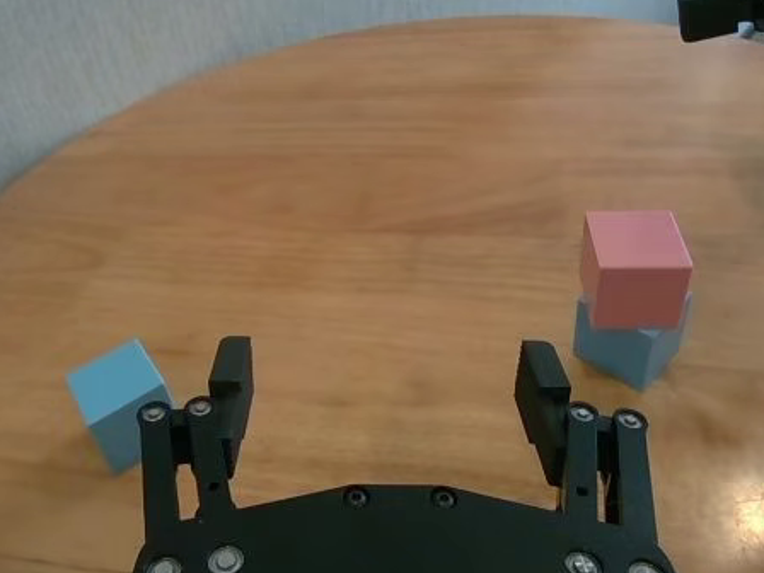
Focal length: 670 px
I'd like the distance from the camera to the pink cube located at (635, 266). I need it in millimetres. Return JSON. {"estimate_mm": 220}
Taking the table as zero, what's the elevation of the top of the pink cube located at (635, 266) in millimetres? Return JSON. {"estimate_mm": 60}
